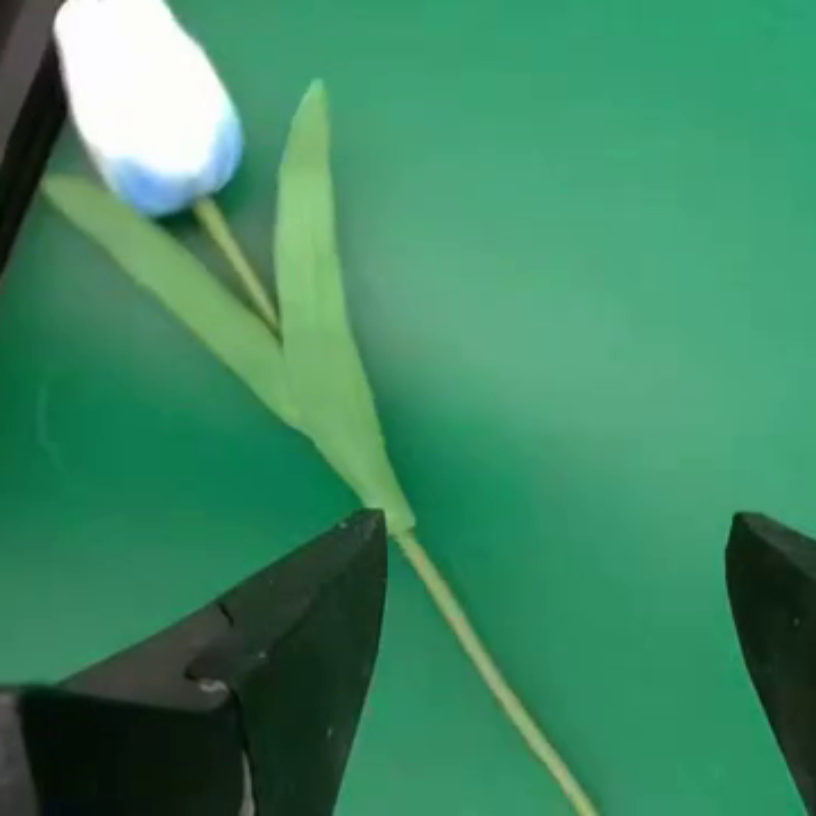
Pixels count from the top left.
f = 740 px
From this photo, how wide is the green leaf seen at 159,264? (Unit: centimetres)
About 1.5 cm
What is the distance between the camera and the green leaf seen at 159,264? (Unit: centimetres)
About 20.6 cm
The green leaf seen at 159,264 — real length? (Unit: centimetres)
About 8.4 cm
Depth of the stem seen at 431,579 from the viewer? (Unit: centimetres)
About 22.2 cm
